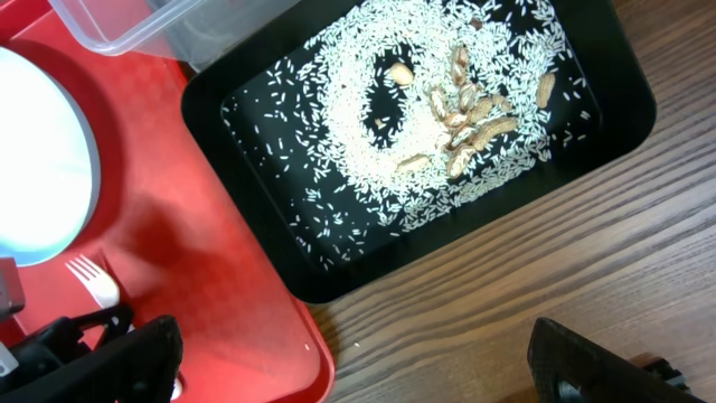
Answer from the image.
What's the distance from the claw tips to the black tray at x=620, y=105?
0.250 metres
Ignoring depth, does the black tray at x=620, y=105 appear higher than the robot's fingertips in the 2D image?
yes
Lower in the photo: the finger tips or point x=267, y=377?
point x=267, y=377
